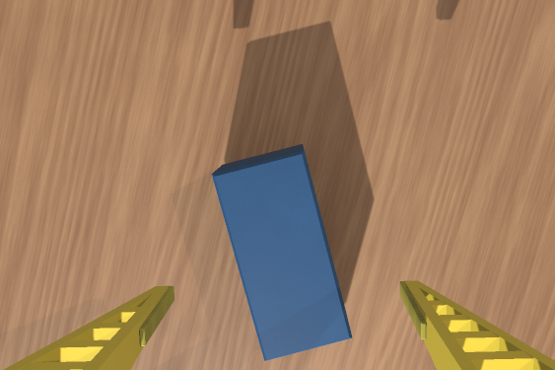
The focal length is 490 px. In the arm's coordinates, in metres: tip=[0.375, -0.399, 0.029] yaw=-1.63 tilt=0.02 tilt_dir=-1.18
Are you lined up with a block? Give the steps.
Block: pixel (282, 252)
Spot straight below the gripper: (288, 265)
Error right in the image ≈ -0.002 m
Error up in the image ≈ 0.005 m
Image right, in the arm's axes = (cos(yaw), sin(yaw)) = (cos(-1.63), sin(-1.63)) = (-0.059, -0.998)
Image up, in the arm's axes = (-sin(yaw), cos(yaw)) = (0.998, -0.059)
Move = error right × image right + error up × image up = -0.002 × (-0.059, -0.998) + 0.005 × (0.998, -0.059) = (0.005, 0.002) m
Target = tip + move = (0.375, -0.399) + (0.005, 0.002) = (0.380, -0.397) m
Distance to move = √(0.005² + 0.002²) = 0.005 m
Lined up (within 0.02 m)? 0.005 < 0.02, so yes
